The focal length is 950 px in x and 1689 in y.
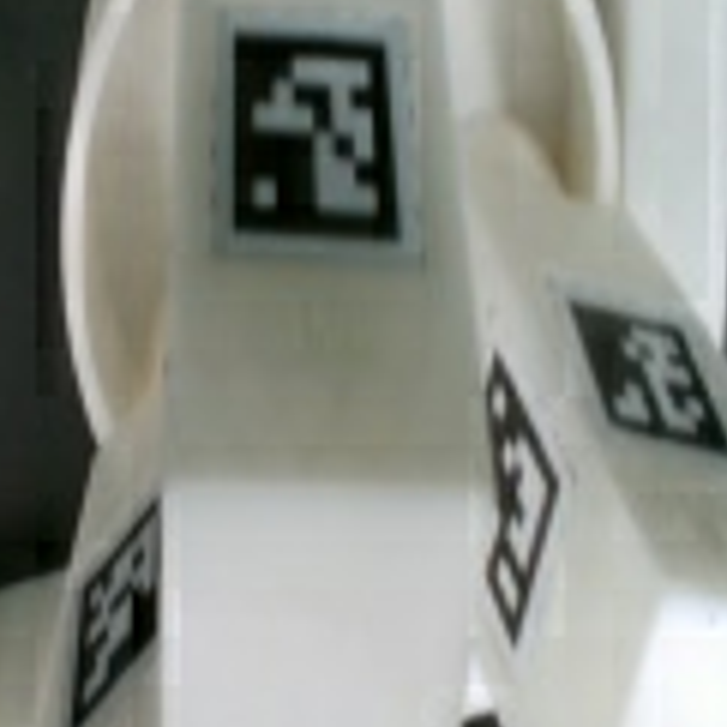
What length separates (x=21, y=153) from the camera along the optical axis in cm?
19.0

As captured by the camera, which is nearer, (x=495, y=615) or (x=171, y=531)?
(x=171, y=531)

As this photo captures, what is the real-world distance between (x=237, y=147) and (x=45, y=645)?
0.418 ft

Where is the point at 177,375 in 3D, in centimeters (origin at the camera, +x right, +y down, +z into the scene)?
(-2.0, 0.1, 10.1)

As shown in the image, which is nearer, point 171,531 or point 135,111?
point 171,531

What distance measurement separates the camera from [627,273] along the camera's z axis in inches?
6.54

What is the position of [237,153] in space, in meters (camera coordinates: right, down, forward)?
(-0.015, -0.014, 0.114)

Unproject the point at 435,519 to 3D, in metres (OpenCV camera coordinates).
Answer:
(0.008, 0.009, 0.102)

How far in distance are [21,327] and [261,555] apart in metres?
0.121

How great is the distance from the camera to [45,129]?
189 mm

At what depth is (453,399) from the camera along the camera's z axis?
4.11 inches

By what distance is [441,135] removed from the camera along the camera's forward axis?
120 mm

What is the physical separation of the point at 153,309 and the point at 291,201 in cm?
8.2

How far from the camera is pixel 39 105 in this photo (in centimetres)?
18.7

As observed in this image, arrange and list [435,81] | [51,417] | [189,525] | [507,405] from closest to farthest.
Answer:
[189,525]
[435,81]
[507,405]
[51,417]

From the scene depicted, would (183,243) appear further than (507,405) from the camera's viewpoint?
No

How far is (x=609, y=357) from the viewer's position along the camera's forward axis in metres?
0.151

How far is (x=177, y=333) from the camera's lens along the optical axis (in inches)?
4.05

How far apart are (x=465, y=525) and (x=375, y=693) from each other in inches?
0.64

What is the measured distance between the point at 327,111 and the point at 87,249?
67 mm

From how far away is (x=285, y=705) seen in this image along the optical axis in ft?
0.354

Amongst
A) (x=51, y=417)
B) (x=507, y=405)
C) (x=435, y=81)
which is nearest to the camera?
(x=435, y=81)
